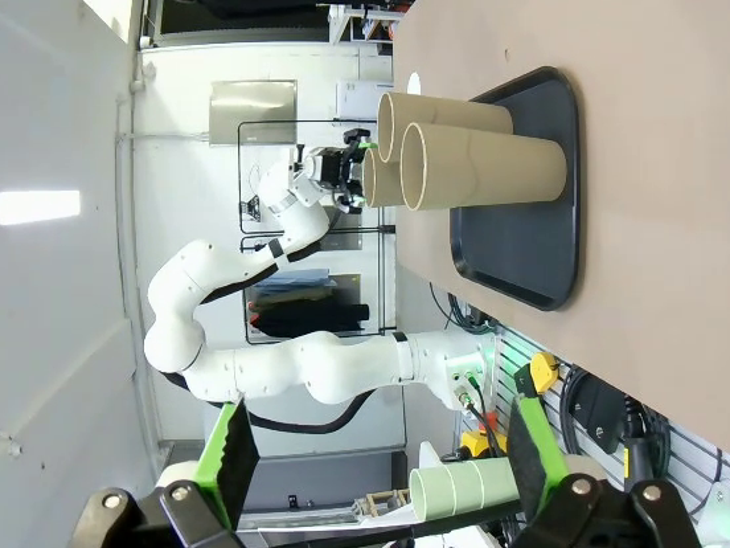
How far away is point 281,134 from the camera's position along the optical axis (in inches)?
162.37

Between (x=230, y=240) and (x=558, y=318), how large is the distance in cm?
393.0

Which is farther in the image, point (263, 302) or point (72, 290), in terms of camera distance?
point (263, 302)

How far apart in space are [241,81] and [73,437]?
3.249 metres

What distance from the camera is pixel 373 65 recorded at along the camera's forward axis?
4184mm

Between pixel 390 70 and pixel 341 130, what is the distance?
0.749 metres

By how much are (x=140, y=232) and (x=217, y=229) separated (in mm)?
733

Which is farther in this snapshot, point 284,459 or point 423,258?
point 284,459

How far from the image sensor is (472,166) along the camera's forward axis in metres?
0.428

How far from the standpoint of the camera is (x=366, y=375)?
94.6 cm

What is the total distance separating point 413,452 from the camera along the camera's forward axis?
4.249 metres

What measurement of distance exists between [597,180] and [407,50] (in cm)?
71.1

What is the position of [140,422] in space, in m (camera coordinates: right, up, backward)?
(-2.103, -1.386, -4.016)

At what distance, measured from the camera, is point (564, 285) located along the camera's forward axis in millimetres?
466

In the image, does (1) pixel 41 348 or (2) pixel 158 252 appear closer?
(1) pixel 41 348

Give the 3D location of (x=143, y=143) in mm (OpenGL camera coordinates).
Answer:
(-2030, 1191, -3971)

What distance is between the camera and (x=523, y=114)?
53.0cm

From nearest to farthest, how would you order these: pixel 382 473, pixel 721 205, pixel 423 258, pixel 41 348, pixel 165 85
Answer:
pixel 721 205
pixel 423 258
pixel 41 348
pixel 165 85
pixel 382 473

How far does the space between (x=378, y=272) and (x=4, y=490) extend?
3385 millimetres

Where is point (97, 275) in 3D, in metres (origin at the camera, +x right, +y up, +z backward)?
(-2.058, -0.013, -3.300)

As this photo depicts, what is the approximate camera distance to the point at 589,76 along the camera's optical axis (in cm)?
40.2

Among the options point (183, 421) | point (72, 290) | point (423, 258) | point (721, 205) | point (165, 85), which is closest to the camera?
point (721, 205)

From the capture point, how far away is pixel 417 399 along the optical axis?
400.6 cm
